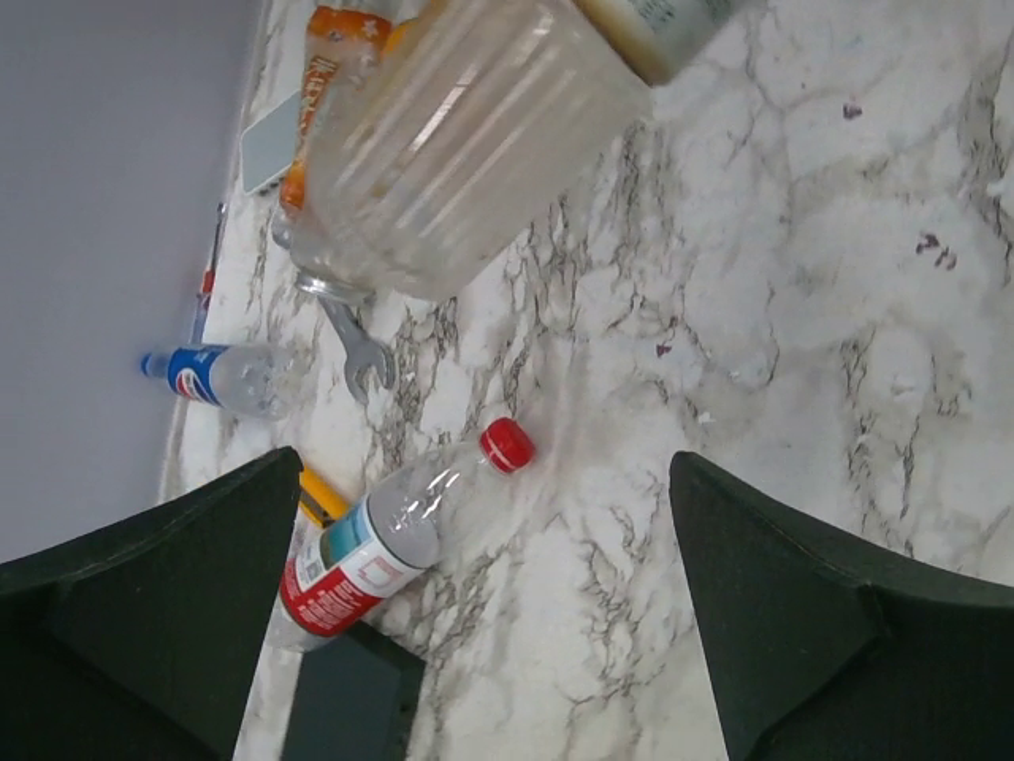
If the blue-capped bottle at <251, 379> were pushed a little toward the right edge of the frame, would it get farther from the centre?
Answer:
no
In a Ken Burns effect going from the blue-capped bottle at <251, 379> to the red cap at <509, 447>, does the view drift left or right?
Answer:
right
